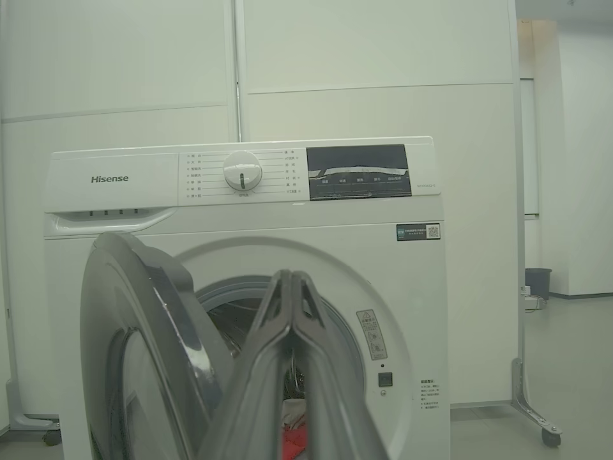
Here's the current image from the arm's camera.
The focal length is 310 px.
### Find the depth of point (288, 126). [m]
1.143 m

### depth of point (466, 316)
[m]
1.140 m

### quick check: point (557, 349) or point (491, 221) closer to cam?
Point (491, 221)

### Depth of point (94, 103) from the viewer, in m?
1.128 m

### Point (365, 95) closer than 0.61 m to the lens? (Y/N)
N

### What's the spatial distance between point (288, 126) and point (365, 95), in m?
0.298 m

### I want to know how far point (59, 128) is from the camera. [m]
1.110 m

